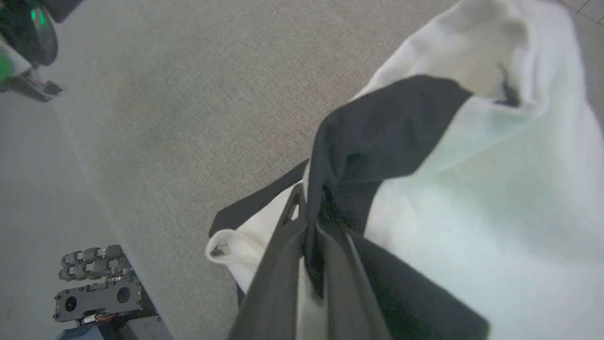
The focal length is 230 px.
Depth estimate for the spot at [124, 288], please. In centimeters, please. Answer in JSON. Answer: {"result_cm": 36.0}
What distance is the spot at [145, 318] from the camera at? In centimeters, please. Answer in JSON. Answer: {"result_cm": 36.0}
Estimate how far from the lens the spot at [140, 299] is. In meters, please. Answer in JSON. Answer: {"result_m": 0.350}
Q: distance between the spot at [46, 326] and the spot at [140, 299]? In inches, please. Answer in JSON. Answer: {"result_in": 6.8}
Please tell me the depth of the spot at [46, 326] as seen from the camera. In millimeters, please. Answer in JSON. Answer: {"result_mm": 347}
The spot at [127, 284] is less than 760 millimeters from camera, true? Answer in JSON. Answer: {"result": true}
